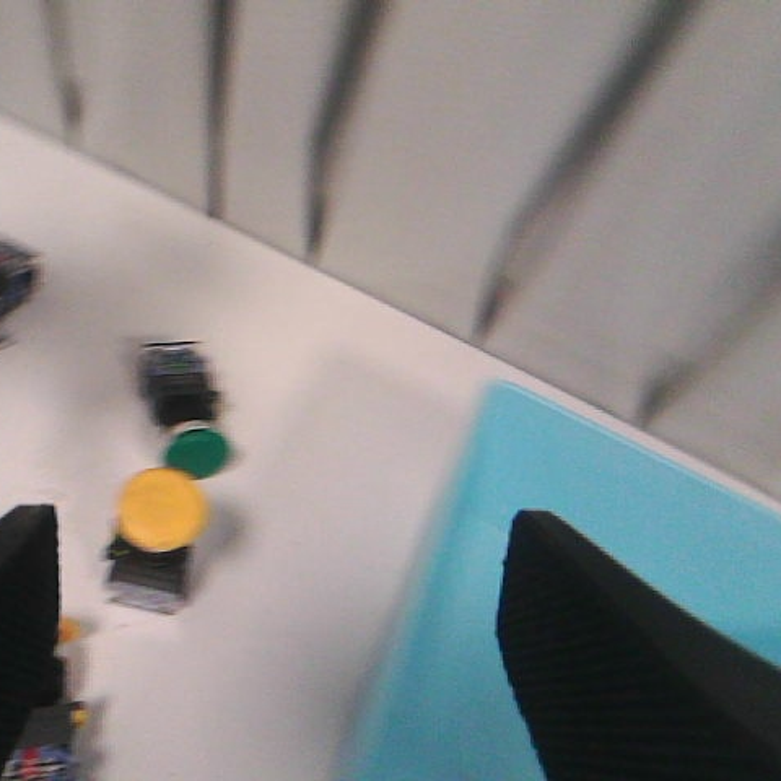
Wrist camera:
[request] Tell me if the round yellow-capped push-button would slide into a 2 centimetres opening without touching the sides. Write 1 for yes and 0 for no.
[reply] 0
